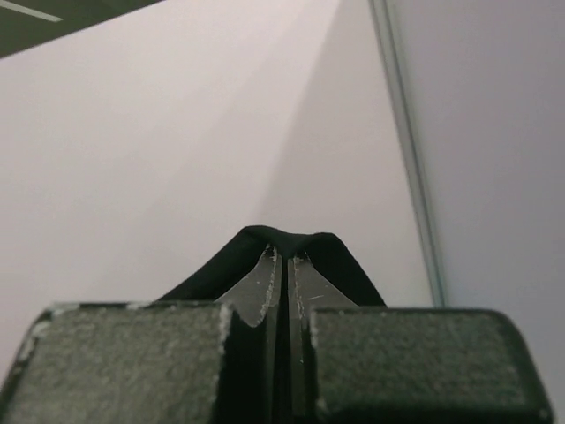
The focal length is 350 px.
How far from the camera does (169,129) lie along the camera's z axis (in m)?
0.64

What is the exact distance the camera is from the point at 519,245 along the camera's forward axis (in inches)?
19.34

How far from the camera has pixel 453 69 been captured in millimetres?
505

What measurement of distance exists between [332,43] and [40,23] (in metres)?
1.73

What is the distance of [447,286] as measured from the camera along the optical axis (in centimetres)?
79.9

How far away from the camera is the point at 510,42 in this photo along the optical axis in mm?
391

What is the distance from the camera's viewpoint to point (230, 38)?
1.991ft

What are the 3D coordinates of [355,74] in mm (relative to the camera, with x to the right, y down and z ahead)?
(113, -273, 651)

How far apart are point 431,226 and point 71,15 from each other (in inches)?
74.79

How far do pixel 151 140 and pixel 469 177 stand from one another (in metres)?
0.57

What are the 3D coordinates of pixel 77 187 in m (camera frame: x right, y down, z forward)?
(-0.426, -0.061, 0.658)

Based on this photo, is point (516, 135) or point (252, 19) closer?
point (516, 135)

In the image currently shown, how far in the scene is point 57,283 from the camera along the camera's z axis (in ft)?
2.35

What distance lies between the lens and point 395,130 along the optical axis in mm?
696

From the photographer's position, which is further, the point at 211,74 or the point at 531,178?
the point at 211,74

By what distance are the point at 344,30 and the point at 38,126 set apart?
0.59 m

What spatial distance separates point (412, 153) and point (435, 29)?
250 mm

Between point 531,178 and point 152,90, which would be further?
point 152,90

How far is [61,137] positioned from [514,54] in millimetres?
723

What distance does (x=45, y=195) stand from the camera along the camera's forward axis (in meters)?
0.66

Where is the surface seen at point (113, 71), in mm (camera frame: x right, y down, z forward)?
(-326, -261, 601)
